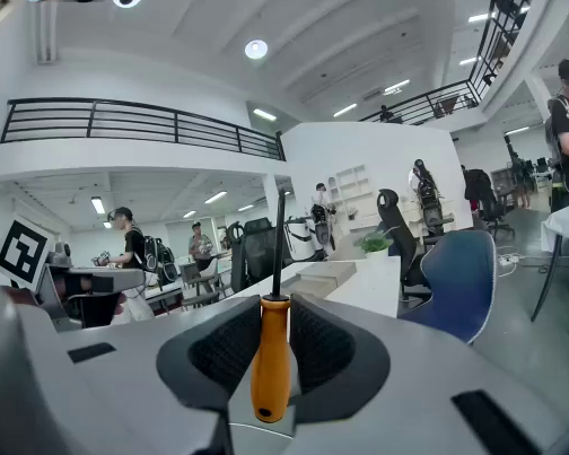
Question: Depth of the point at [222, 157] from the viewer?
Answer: 3.12 meters

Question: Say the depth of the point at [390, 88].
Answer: 4.90 meters

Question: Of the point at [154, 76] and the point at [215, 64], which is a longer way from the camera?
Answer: the point at [215, 64]

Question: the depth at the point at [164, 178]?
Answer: 3.13 meters

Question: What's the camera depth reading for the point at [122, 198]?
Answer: 3.22 meters

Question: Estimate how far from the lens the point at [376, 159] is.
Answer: 3.23 meters

